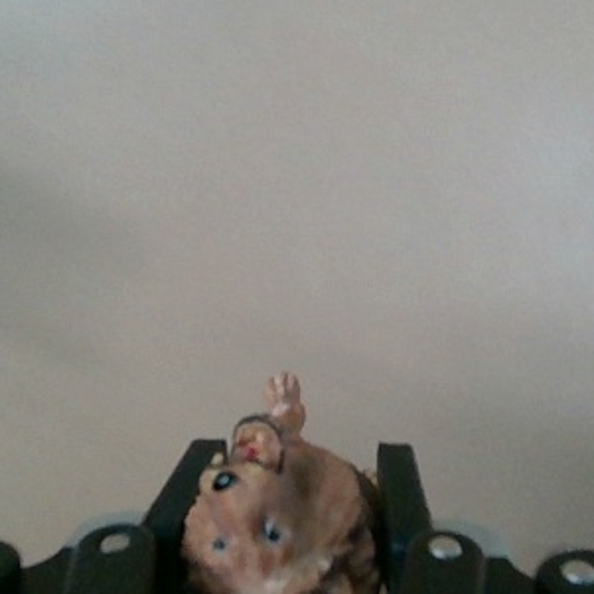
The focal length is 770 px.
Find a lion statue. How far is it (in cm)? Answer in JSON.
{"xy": [279, 551], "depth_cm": 10.8}
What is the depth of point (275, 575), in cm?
10.7
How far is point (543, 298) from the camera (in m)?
0.455
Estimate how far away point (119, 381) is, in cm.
45.0
